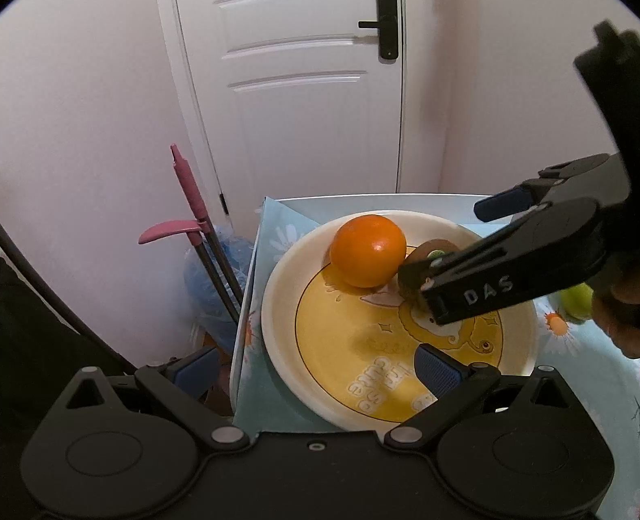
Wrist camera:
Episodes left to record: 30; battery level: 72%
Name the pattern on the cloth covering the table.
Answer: Daisy-like flowers
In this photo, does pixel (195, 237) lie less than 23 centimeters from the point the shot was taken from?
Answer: No
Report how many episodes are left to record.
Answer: There are 30 episodes left to record.
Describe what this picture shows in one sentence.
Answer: Black grippers are around a plate holding an orange and a brown fruit on a small cloth-covered table, with a closed door behind it.
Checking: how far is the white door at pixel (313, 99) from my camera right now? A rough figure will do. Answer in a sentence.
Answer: It's about 100 centimeters away.
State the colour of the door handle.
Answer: Black
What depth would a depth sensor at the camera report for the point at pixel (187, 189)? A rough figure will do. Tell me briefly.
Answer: About 37 centimeters.
